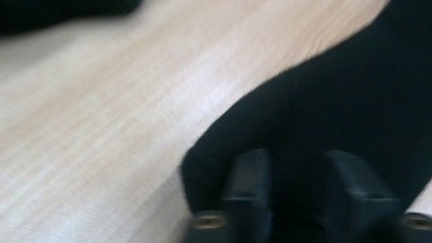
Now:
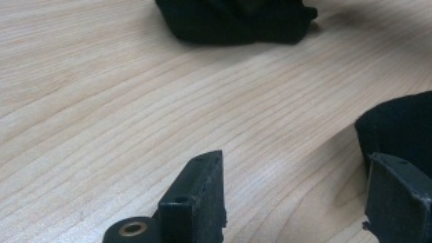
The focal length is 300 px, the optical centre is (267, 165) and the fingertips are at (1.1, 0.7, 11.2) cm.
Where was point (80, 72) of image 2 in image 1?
out of view
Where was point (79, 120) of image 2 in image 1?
out of view
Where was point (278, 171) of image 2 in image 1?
[90, 216]
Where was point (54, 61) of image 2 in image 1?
out of view
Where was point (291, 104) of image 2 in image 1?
[118, 108]
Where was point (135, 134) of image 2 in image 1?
out of view
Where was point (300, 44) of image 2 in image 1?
[135, 14]
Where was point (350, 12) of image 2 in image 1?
out of view
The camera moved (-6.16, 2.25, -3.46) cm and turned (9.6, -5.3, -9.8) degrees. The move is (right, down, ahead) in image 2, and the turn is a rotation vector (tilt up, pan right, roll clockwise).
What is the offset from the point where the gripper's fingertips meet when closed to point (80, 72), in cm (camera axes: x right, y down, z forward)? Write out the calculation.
Same point in image 1: out of view, so can't triangulate
Depth ≈ 15.6 cm
Right of the camera = (x - centre x) · depth / focal length = (80 - 267) · 15.6 / 300 = -9.7 cm
Down from the camera = (y - centre y) · depth / focal length = (72 - 165) · 15.6 / 300 = -4.8 cm
From the fingertips = (right, down, depth) - fingertips = (-9.7, -4.8, 15.6) - (1.1, 0.7, 11.2) = (-10.8, -5.5, 4.4) cm
Between the fingers? no
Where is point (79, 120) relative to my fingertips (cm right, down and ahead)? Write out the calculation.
Same point in image 1: out of view, so can't triangulate
Depth ≈ 13.9 cm
Right of the camera = (x - centre x) · depth / focal length = (79 - 267) · 13.9 / 300 = -8.7 cm
Down from the camera = (y - centre y) · depth / focal length = (120 - 165) · 13.9 / 300 = -2.1 cm
From the fingertips = (right, down, depth) - fingertips = (-8.7, -2.1, 13.9) - (1.1, 0.7, 11.2) = (-9.8, -2.8, 2.7) cm
Between the fingers? no
